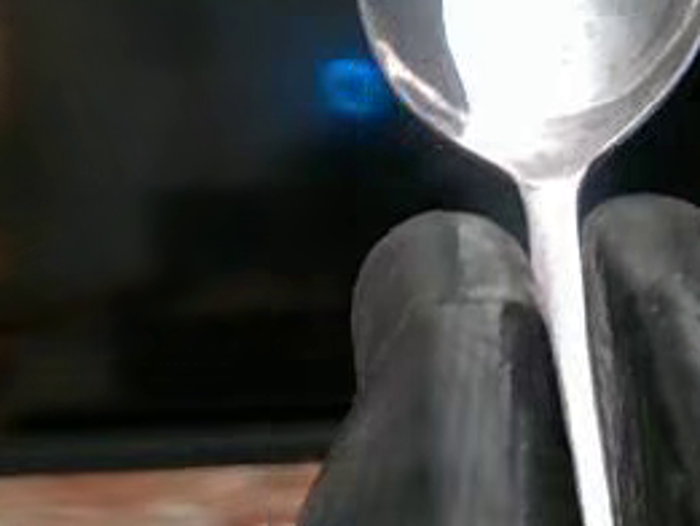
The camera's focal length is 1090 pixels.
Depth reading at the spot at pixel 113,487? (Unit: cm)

I'd say 88.2 cm.

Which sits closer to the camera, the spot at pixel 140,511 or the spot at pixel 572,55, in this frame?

The spot at pixel 572,55, it seems.

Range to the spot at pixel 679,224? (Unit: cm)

It's about 9.1 cm away.

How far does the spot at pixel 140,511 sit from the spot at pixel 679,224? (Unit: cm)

About 78.0 cm apart.

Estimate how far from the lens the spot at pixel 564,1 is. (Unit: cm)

About 11.4 cm.

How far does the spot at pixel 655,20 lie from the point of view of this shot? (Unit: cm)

11.3 cm.

